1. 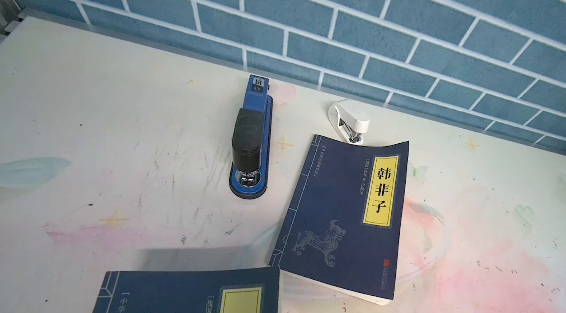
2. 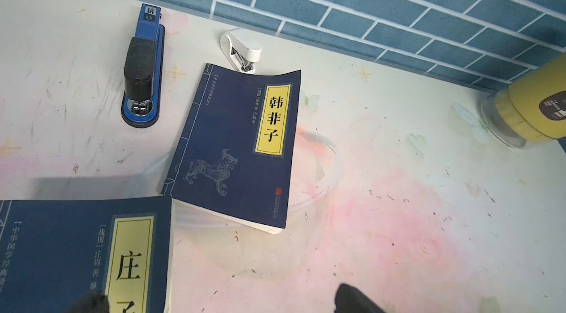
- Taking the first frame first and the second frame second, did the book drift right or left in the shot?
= left
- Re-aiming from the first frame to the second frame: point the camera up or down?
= down
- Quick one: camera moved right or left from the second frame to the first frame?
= left
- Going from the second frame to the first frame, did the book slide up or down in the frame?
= down
